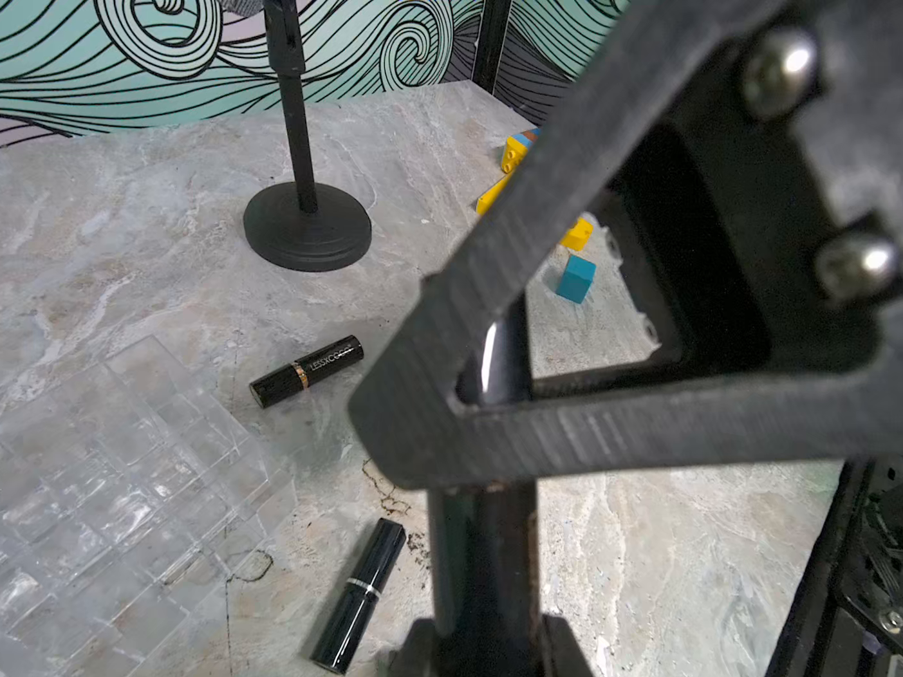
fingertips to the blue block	15 inches
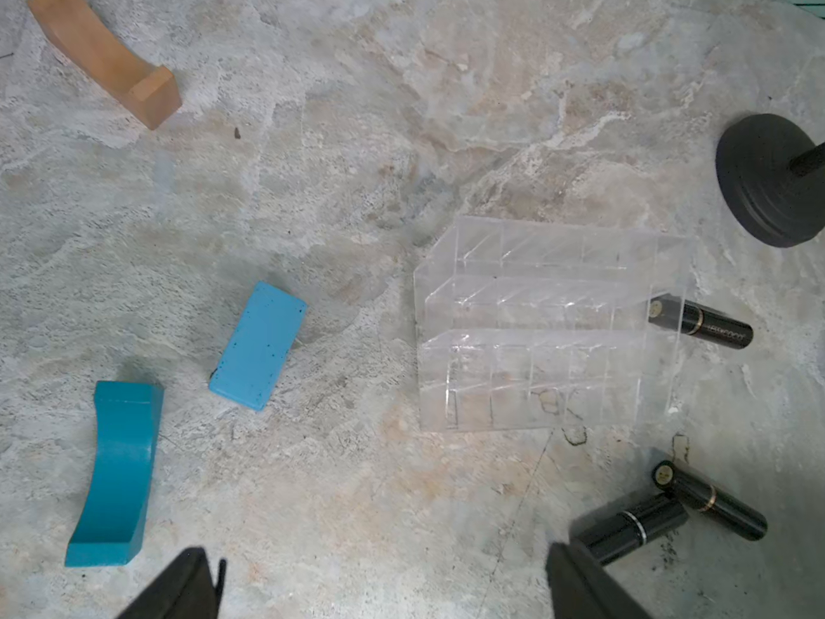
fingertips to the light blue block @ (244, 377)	5 inches
